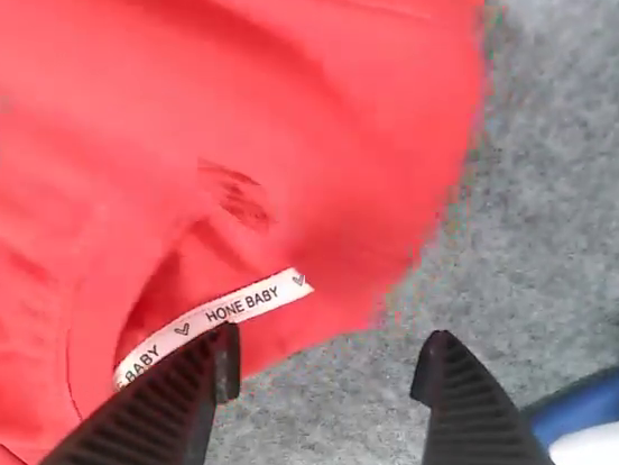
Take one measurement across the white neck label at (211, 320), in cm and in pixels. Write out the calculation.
Real span ≈ 7.3 cm
Endpoints: (116, 368), (303, 275)
Span in the image = sqrt((303 - 116)^2 + (368 - 275)^2) = 209 px
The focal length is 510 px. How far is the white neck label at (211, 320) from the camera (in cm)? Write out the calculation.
Depth = focal length * real span / span in the image = 510 * 7.3 / 209 = 17.8 cm
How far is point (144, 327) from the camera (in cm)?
17.1
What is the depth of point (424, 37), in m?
0.129
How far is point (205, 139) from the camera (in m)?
0.141
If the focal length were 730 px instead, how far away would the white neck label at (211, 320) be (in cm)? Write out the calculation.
Depth = focal length * real span / span in the image = 730 * 7.3 / 209 = 25.5 cm
